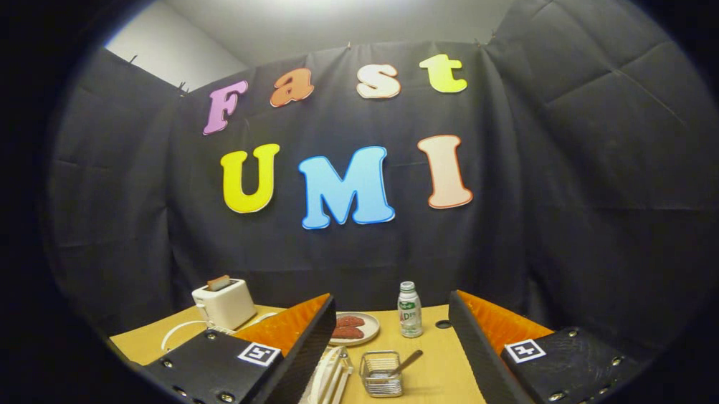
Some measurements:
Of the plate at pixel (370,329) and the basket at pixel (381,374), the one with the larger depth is the plate.
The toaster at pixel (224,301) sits 0.575 meters from the camera.
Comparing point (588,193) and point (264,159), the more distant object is point (264,159).
